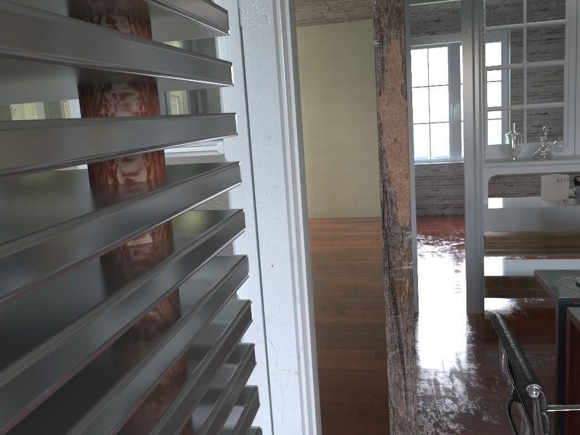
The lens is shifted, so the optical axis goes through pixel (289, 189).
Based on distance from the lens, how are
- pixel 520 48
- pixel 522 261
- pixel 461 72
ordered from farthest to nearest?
pixel 461 72
pixel 522 261
pixel 520 48

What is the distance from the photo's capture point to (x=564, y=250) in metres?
3.83

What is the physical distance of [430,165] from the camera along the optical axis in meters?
7.59

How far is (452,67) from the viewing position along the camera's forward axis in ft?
24.3

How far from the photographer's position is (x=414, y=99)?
762 cm

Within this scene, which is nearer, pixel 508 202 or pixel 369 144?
pixel 508 202

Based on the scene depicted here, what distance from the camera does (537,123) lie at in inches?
160

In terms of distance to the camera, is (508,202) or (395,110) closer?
(395,110)

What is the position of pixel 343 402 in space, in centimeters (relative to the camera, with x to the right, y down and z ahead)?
(31, 124, 292)

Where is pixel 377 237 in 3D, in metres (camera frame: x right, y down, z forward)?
(1.16, 0.63, 6.63)

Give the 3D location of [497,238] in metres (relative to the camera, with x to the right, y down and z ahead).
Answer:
(1.63, 0.39, 3.94)

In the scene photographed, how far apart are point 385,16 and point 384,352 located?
2876mm

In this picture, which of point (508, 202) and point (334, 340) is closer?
point (334, 340)

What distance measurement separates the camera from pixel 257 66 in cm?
143

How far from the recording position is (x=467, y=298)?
4.03m

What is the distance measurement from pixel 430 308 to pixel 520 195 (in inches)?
158

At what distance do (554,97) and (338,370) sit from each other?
2726 mm

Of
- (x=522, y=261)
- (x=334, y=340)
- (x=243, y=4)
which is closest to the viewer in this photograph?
(x=243, y=4)

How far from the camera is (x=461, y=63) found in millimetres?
7407

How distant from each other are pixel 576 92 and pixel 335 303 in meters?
2.61

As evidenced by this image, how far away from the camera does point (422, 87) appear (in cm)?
757

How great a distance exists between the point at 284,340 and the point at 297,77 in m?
0.80

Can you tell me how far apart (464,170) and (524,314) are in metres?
1.24
